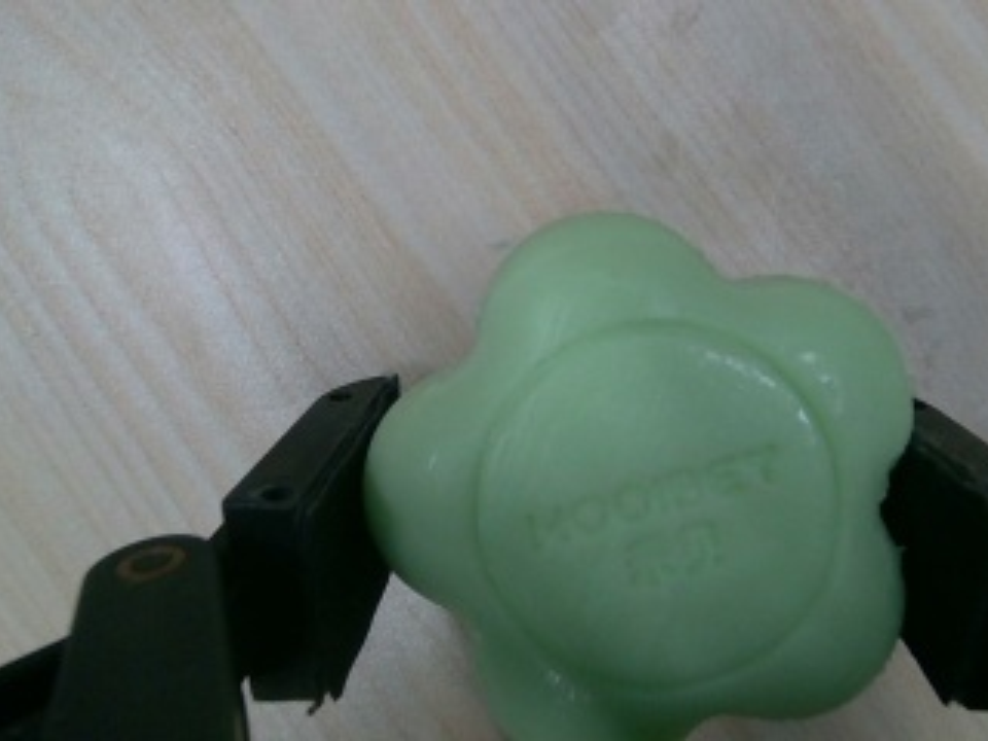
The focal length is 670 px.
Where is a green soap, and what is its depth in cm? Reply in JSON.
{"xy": [628, 473], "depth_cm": 6.5}
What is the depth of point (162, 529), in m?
0.107
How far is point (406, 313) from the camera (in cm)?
10.6
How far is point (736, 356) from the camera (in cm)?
6.5
